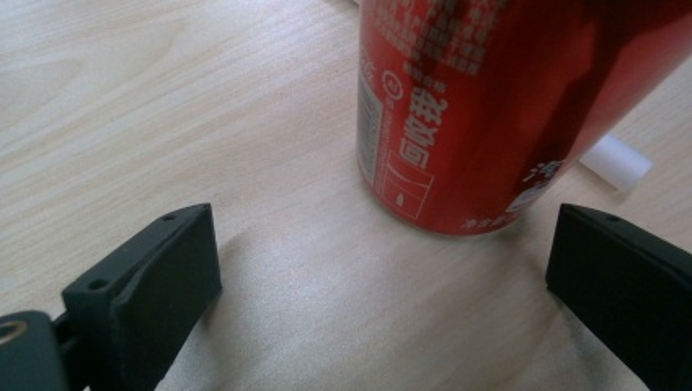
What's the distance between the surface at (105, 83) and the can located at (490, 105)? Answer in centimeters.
14.2 cm
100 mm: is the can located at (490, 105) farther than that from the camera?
no
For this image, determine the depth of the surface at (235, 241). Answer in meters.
0.105 m
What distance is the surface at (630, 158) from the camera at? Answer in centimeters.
10.5 cm
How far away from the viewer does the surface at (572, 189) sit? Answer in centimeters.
11.3 cm
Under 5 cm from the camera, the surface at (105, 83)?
no
